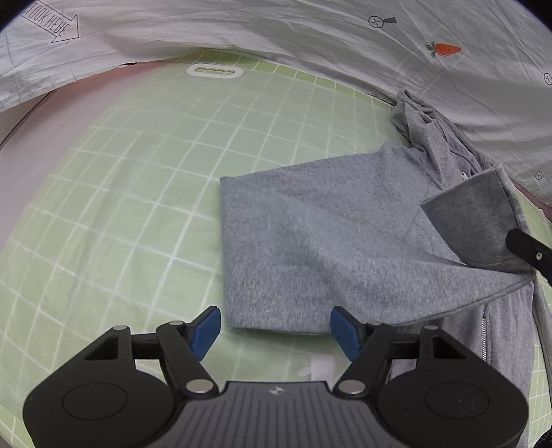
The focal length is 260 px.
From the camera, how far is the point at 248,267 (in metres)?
0.202

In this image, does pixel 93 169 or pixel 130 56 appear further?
pixel 130 56

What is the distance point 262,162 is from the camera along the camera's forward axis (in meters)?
0.275

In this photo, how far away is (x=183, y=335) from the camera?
0.098 meters

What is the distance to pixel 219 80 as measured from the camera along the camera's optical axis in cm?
34.5

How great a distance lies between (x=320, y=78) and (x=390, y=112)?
0.149m

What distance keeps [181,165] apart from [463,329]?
13.92 inches

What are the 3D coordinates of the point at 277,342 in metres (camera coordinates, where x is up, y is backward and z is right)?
(-0.072, -0.195, 0.001)

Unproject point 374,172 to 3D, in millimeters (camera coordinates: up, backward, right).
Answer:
(99, -297, 124)

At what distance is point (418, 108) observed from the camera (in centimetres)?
34.7

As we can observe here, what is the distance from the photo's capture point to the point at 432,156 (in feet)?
1.001

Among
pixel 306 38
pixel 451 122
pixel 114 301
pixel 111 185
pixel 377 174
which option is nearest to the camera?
pixel 114 301

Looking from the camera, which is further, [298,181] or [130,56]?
[130,56]

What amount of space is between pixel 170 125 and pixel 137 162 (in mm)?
73

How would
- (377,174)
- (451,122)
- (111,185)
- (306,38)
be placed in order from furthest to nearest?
(451,122)
(306,38)
(377,174)
(111,185)

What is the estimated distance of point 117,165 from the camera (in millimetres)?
240

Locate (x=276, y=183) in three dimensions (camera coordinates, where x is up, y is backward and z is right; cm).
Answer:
(7.0, -25.9, 0.1)

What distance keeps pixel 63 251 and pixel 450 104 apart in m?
0.694

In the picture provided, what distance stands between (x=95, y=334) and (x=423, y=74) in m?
0.646

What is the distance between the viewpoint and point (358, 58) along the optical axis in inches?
14.82

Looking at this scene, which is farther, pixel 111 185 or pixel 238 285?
pixel 111 185

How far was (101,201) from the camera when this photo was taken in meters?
0.217

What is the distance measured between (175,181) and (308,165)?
0.147 metres
